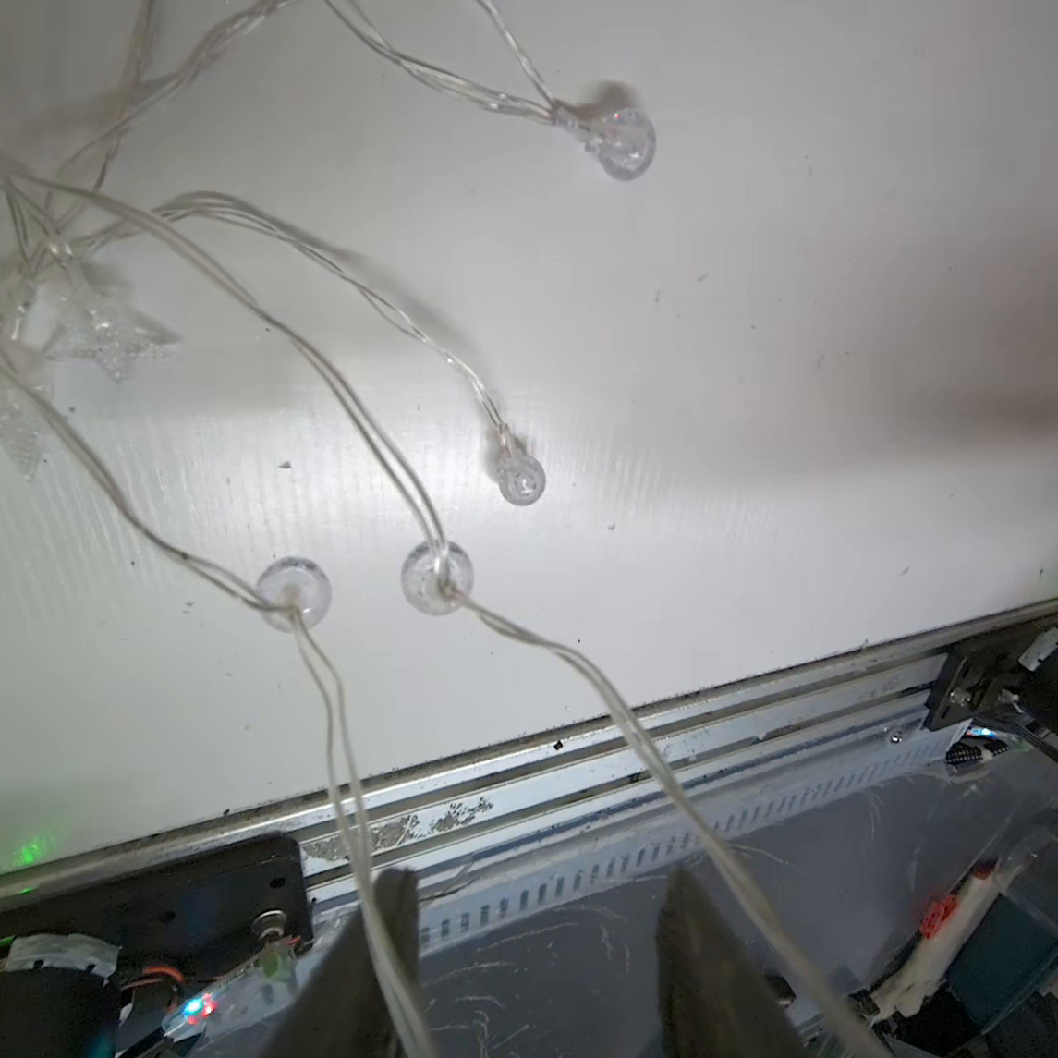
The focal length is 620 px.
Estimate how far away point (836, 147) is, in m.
0.211
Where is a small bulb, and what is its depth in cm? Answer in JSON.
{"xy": [422, 587], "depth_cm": 22.9}
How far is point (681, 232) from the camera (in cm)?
20.4
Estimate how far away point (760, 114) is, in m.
0.196
